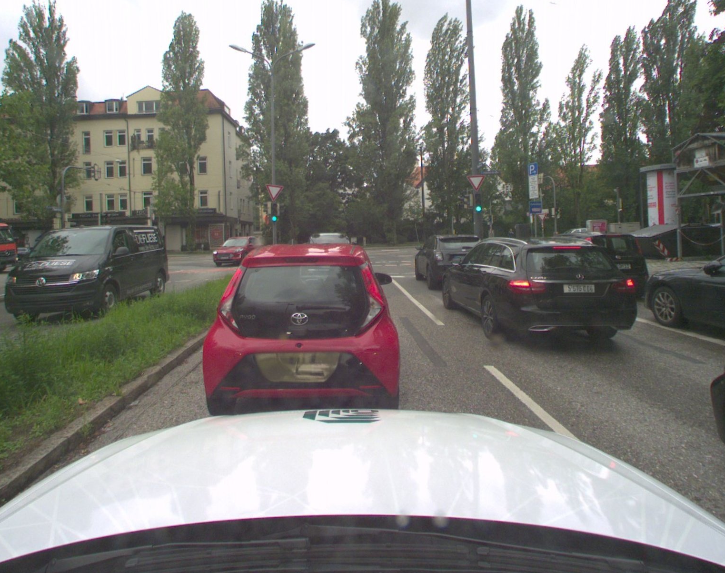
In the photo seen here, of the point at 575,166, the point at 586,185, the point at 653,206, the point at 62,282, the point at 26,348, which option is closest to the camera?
the point at 26,348

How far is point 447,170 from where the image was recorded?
5870 centimetres

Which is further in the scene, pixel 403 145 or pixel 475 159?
pixel 475 159

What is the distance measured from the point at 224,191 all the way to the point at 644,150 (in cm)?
5355

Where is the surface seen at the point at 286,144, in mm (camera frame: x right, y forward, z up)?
(-8539, 49467, 15598)

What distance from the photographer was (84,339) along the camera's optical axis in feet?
16.4

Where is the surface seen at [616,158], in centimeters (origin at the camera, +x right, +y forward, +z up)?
(3477, 6449, 1757)

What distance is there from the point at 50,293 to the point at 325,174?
59.2m

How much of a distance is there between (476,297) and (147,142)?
58853mm

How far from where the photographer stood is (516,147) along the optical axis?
2178 inches

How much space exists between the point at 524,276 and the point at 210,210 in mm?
55980

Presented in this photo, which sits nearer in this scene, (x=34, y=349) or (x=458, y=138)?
(x=34, y=349)

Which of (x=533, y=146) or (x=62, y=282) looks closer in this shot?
(x=62, y=282)

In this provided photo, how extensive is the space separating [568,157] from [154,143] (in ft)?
176

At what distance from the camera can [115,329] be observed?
241 inches

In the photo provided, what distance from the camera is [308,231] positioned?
61.1m

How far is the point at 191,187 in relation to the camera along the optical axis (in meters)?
49.5

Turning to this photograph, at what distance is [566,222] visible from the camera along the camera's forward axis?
206 ft

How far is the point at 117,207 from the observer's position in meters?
57.8

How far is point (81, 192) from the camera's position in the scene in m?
57.3

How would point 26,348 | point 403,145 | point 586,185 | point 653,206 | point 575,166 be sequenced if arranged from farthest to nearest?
point 586,185 > point 575,166 > point 403,145 > point 653,206 > point 26,348

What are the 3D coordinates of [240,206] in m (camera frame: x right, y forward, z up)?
(-19.33, 70.36, 12.36)

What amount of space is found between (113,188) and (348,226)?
102 ft
